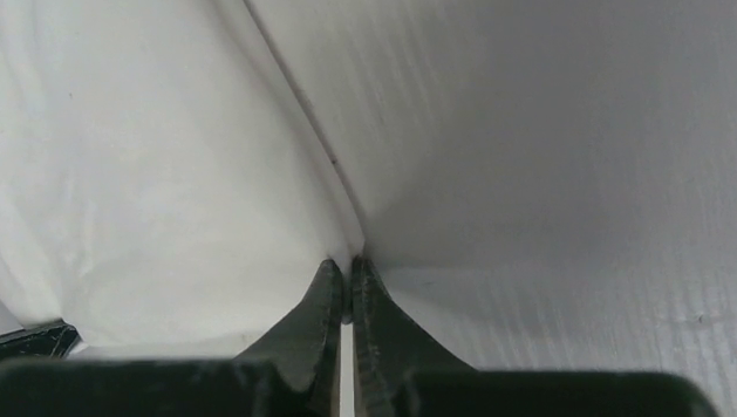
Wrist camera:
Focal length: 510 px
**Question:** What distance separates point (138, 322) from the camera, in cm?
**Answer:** 23.3 cm

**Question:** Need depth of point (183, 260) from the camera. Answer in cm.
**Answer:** 18.5 cm

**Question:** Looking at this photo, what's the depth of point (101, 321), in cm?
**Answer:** 25.3 cm

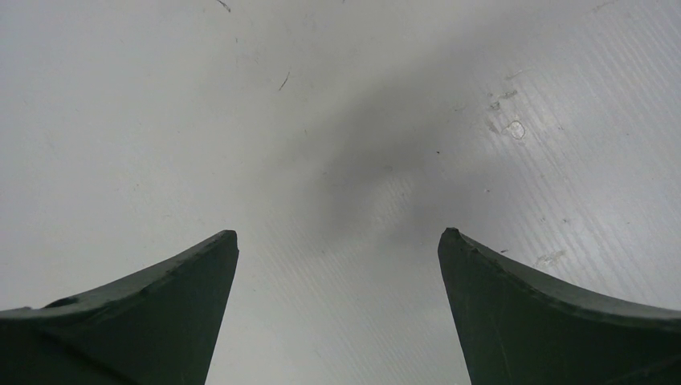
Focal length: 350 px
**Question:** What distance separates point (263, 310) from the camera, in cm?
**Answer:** 27.1 cm

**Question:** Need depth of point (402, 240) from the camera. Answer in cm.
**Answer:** 22.5 cm

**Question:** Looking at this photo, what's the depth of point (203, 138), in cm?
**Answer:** 26.1 cm

